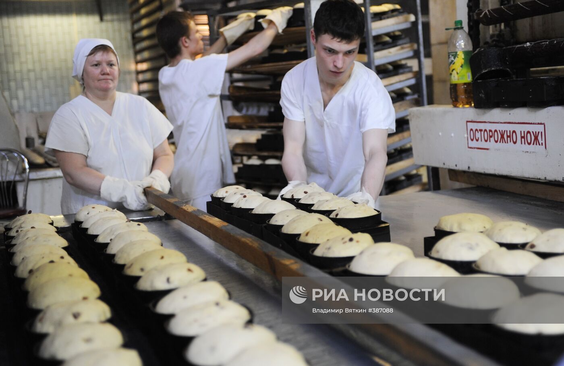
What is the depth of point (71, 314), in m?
1.088
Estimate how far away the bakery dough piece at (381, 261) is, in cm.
122.9
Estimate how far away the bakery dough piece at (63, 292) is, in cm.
121.0
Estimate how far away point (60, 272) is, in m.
1.318
